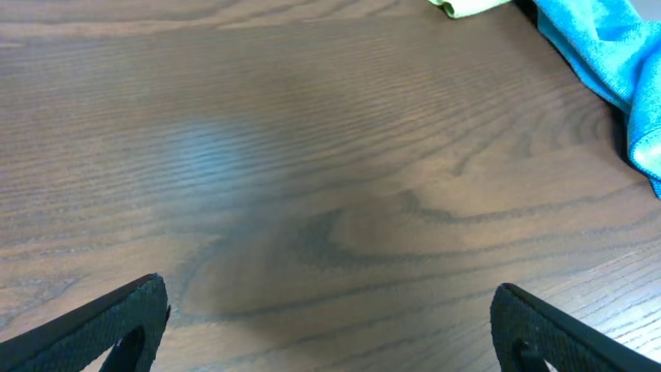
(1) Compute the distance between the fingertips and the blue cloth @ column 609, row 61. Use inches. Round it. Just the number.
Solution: 15
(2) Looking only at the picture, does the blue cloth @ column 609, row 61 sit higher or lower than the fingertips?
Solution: higher
